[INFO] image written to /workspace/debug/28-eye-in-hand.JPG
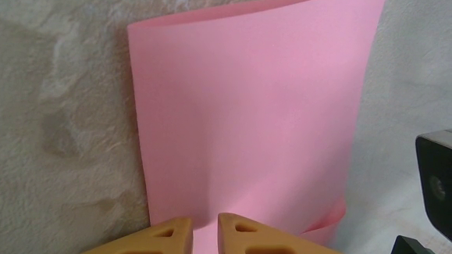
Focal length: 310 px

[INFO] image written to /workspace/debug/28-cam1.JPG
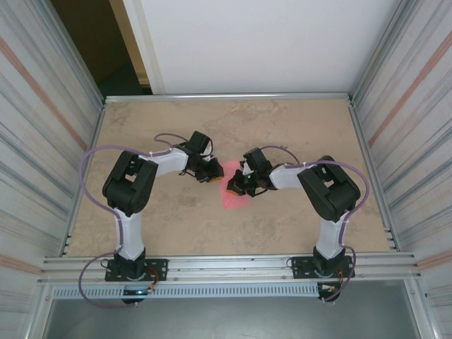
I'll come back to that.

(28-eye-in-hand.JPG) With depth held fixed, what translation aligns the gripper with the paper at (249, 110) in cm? To point right at the paper at (249, 110), I need to shift 1.4 cm right and 3.4 cm up.
